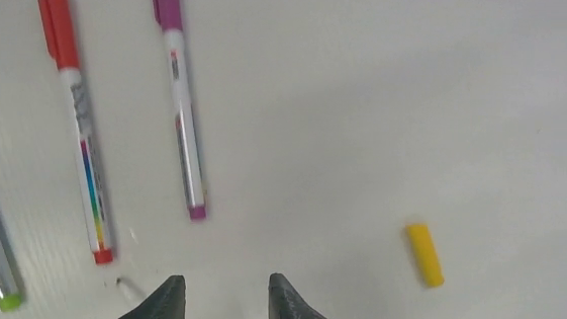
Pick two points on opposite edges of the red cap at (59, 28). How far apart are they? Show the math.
Actual span ≈ 1.3 cm
Edge pixels: (45, 32), (72, 26)
Span in pixels = √((72 - 45)² + (32 - 26)²) = 28 px
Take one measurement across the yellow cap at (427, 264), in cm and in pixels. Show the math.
Actual span ≈ 4.0 cm
Edge pixels: (415, 224), (435, 286)
Span in pixels = √((435 - 415)² + (286 - 224)²) = 65 px
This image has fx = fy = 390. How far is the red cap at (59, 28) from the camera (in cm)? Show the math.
Depth = focal length × actual span / span in pixels = 390 × 1.3 / 28 = 18.1 cm
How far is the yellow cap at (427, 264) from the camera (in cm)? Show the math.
Depth = focal length × actual span / span in pixels = 390 × 4.0 / 65 = 24.0 cm
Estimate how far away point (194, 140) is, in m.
0.211
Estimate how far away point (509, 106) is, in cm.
25.5
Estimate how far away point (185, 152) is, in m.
0.209
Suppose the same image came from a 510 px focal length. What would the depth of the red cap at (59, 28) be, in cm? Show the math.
Depth = focal length × actual span / span in pixels = 510 × 1.3 / 28 = 23.7 cm
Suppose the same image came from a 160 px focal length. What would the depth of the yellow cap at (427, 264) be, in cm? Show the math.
Depth = focal length × actual span / span in pixels = 160 × 4.0 / 65 = 9.8 cm
